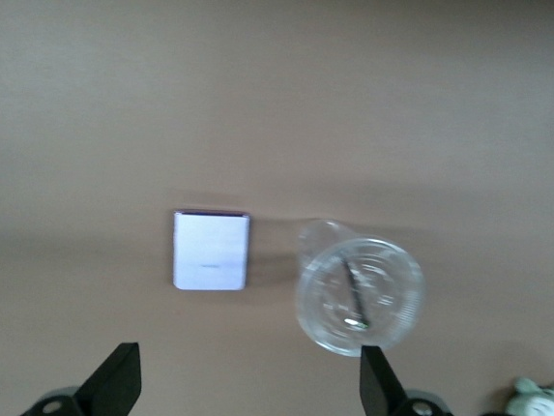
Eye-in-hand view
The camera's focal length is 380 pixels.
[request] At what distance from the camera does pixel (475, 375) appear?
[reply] 49.0cm.
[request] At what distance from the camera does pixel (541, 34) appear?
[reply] 40.6cm.
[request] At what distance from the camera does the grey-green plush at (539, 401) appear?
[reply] 46.3cm.
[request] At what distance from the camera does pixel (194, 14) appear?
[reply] 36.4cm.
